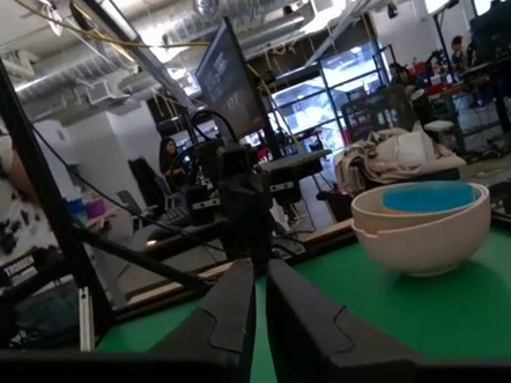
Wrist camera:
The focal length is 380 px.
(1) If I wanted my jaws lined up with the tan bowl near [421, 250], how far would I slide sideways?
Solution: right by 24.6 centimetres
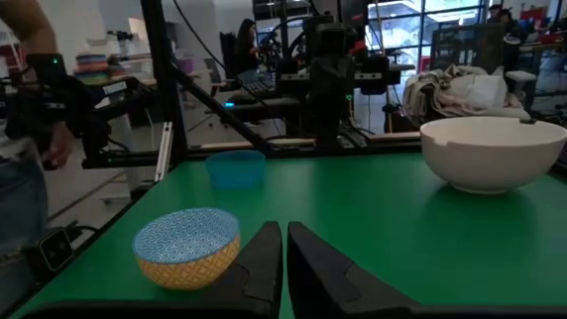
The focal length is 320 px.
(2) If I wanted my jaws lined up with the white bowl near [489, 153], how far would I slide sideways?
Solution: right by 30.4 centimetres
